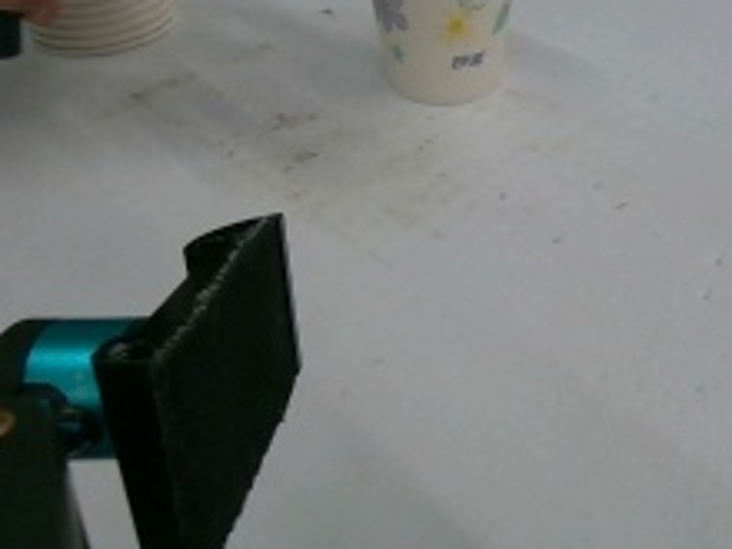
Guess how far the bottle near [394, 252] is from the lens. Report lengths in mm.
not in frame
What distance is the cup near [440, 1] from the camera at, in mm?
290
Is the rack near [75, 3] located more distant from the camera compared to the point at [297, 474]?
not visible
